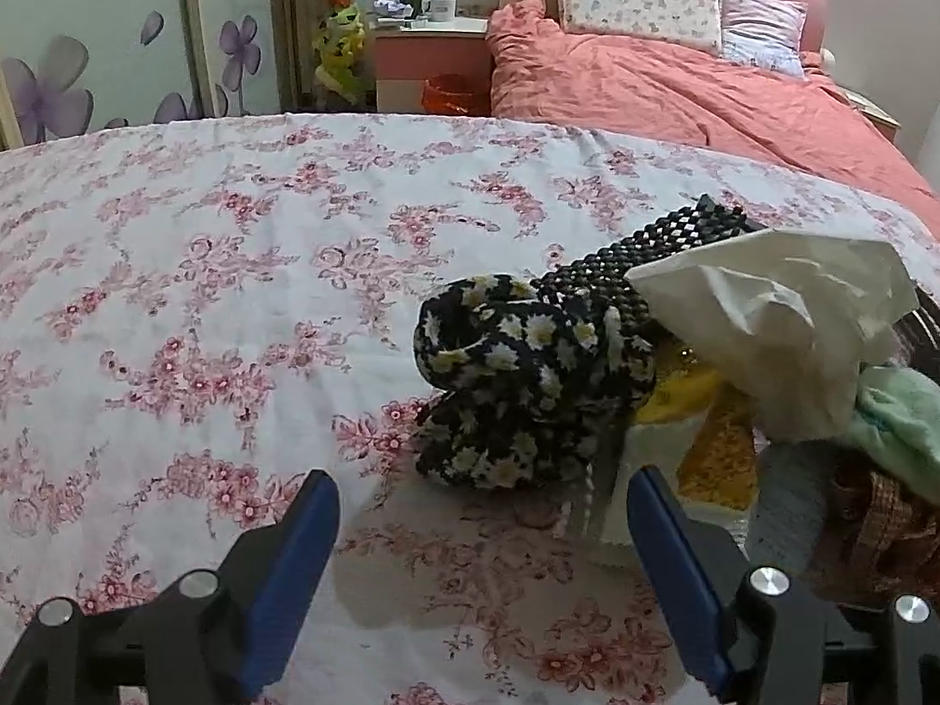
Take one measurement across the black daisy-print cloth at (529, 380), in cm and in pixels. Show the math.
Actual size ≈ 6.5 cm
Opposite edges: (430, 383), (653, 378)
Size in pixels = √((653 − 430)² + (383 − 378)²) = 223 px
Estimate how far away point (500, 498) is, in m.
0.172
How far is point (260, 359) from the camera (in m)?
0.204
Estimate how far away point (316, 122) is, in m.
0.369
